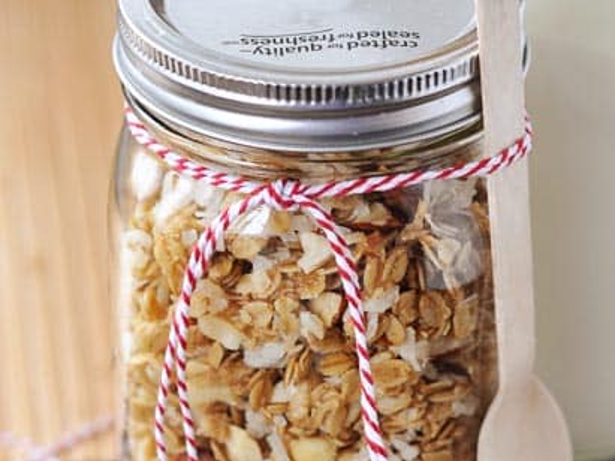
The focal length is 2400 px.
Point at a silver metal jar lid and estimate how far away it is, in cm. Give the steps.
Location: (303, 27)
Opposite edges: (120, 24), (473, 30)
Size in the image = √((473 − 120)² + (30 − 24)²) = 353 px
Physical size ≈ 8.1 cm
Depth = focal length × physical size ÷ size in the image = 2400 × 8.1 ÷ 353 = 55.1 cm
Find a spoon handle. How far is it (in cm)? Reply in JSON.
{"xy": [503, 133], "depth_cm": 54.2}
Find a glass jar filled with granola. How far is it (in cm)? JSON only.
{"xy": [282, 306], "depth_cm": 54.3}
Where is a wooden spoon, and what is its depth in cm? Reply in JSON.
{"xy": [521, 398], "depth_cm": 58.0}
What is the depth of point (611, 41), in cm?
60.9
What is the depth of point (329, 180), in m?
0.537
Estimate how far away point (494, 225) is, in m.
0.551
